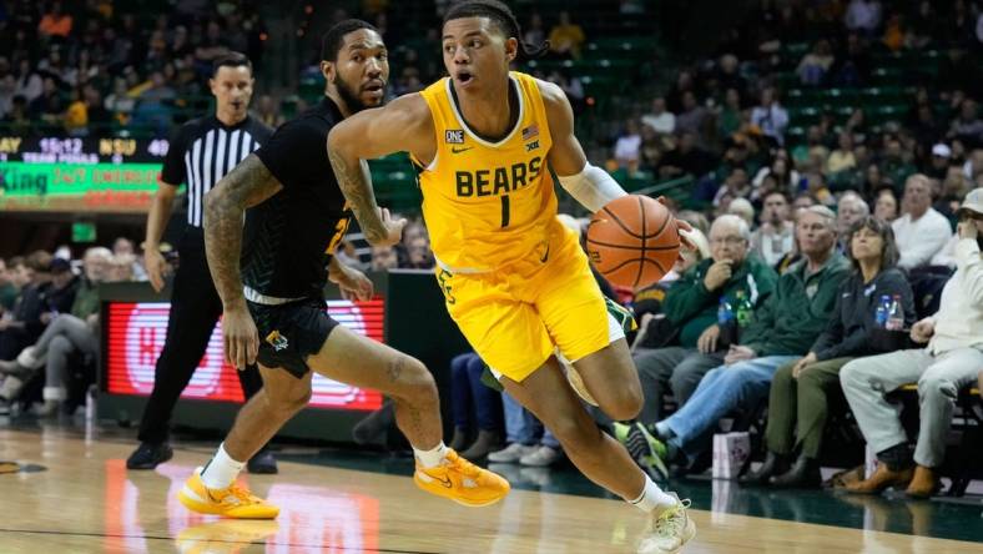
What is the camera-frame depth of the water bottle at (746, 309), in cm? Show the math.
Opposite edges: (742, 290), (740, 327)
True size across the view ≈ 20.9 cm
Size in pixels = √((742 - 740)² + (327 - 290)²) = 37 px
Focal length ≈ 1410 px
Distance from the camera = focal length · true size / size in pixels = 1410 · 20.9 / 37 = 796.5 cm
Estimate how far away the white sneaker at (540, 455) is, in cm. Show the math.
Opposite edges: (519, 457), (561, 457)
True size across the view ≈ 24.5 cm
Size in pixels = 561 - 519 = 42 px
Distance from the camera = focal length · true size / size in pixels = 1410 · 24.5 / 42 = 822.5 cm
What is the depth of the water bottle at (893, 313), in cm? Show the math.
Opposite edges: (898, 295), (888, 329)
True size across the view ≈ 18.2 cm
Size in pixels = √((898 - 888)² + (329 - 295)²) = 35 px
Distance from the camera = focal length · true size / size in pixels = 1410 · 18.2 / 35 = 733.2 cm
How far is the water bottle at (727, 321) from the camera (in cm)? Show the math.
Opposite edges: (724, 300), (727, 347)
True size across the view ≈ 26.9 cm
Size in pixels = √((727 - 724)² + (347 - 300)²) = 47 px
Distance from the camera = focal length · true size / size in pixels = 1410 · 26.9 / 47 = 807.0 cm
